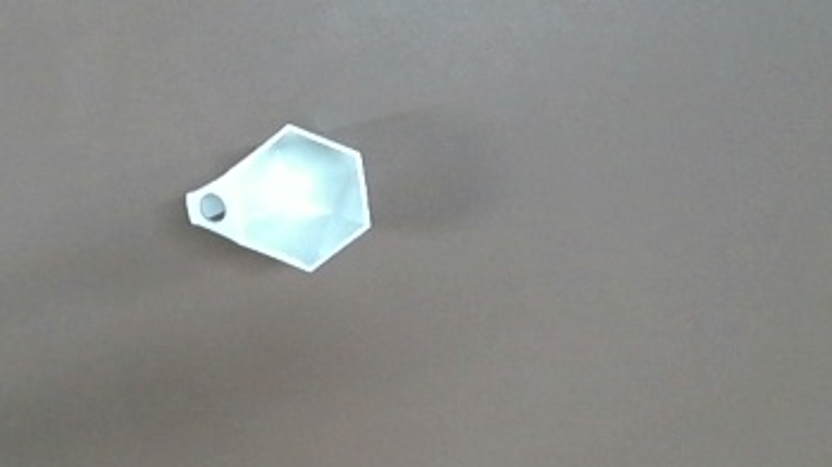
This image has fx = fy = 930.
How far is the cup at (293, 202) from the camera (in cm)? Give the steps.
True size ~ 10.1 cm
Endpoints: (235, 243), (360, 156)
Apparent size = sqrt((360 - 235)**2 + (243 - 156)**2) = 152 px
Distance from the camera = focal length * true size / apparent size = 930 * 10.1 / 152 = 61.8 cm
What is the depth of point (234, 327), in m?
0.650
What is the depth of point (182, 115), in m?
0.629
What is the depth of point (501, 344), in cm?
64.6
